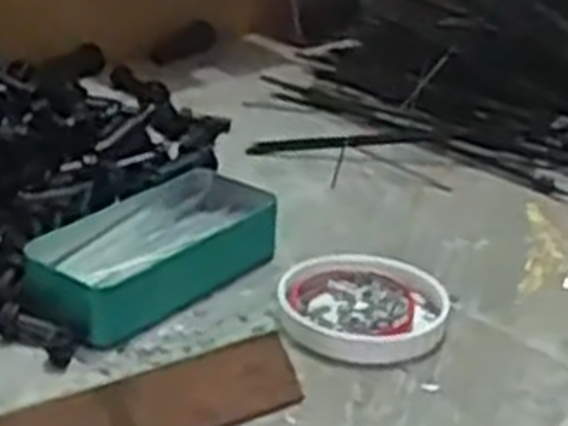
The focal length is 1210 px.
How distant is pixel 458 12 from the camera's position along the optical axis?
3.409 feet

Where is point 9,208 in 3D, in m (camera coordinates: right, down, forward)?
(-0.169, -0.003, 0.739)

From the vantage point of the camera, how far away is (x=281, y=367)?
1.952 feet

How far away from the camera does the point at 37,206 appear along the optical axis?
2.429 ft

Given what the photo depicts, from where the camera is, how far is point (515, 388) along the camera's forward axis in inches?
24.46

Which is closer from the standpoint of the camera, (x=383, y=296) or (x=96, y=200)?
(x=383, y=296)

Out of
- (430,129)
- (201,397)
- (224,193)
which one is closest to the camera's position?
(201,397)

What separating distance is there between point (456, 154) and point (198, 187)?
0.230 m

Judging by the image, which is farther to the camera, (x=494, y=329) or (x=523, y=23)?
(x=523, y=23)

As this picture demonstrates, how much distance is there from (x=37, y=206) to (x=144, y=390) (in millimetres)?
221

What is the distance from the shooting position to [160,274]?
0.667 metres

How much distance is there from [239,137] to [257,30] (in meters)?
0.217

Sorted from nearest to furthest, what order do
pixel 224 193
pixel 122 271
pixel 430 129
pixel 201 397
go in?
1. pixel 201 397
2. pixel 122 271
3. pixel 224 193
4. pixel 430 129

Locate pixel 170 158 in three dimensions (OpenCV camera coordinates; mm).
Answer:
(-79, -38, 839)

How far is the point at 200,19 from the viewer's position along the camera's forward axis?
1.061 m

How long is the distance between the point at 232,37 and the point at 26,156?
1.217ft

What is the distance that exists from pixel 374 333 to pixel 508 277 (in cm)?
12.3

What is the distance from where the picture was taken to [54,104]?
0.870 meters

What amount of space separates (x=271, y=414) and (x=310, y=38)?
59.5 centimetres

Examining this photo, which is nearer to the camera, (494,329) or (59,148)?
(494,329)

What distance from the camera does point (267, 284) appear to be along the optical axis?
71.3 cm

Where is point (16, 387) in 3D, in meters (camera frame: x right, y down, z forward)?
(-0.133, 0.086, 0.597)

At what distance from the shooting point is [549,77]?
3.102 feet
